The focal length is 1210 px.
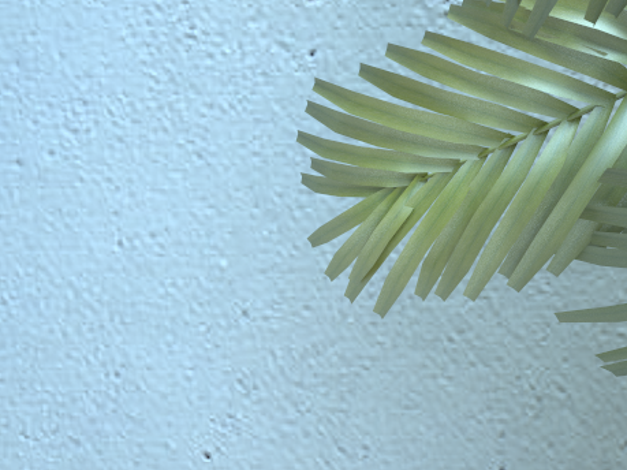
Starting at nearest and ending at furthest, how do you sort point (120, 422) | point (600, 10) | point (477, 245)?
point (600, 10) < point (477, 245) < point (120, 422)

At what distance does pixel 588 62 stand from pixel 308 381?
474 millimetres

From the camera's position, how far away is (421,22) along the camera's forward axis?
99cm

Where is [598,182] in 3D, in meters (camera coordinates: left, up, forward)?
(-0.13, 0.02, 0.57)

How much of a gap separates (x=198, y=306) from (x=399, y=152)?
1.25 ft

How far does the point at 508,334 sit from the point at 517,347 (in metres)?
0.01

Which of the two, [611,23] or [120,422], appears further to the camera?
[120,422]

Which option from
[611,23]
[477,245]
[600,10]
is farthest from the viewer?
[477,245]

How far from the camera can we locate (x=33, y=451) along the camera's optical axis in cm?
96

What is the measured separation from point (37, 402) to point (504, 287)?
39 cm

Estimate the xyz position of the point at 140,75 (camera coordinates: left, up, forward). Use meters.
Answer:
(0.14, 0.13, 0.97)

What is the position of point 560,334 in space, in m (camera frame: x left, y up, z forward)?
(-0.20, -0.08, 1.00)

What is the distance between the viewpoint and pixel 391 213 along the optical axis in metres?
0.64

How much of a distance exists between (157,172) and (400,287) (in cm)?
37

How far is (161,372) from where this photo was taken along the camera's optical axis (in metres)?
0.97

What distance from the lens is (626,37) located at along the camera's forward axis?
561 mm

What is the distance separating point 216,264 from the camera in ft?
3.20

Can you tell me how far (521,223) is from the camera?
23.5 inches

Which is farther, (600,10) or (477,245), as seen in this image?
(477,245)

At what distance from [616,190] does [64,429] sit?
0.55 m

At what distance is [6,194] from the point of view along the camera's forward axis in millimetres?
962

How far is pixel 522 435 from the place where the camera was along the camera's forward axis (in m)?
1.00
